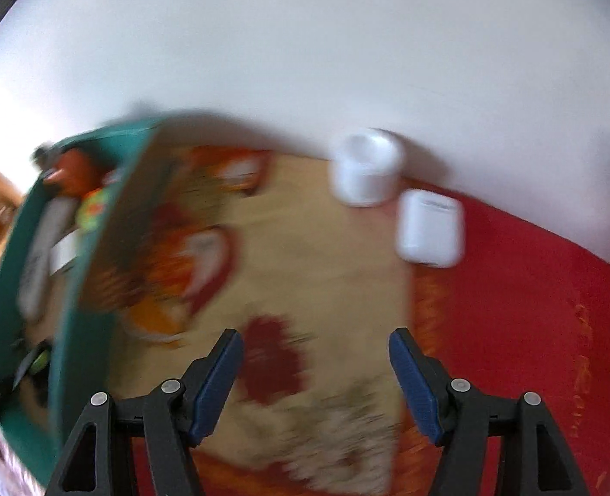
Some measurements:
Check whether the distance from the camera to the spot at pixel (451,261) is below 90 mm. No
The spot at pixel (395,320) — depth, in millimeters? About 161 mm
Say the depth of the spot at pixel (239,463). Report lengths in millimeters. About 127 mm
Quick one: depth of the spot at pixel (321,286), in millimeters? About 173 mm
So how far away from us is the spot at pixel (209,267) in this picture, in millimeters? About 181 mm
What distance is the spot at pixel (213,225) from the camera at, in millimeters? About 195 mm
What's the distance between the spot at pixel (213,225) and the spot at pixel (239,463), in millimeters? About 171 mm
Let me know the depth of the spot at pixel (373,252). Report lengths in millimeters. About 180 mm
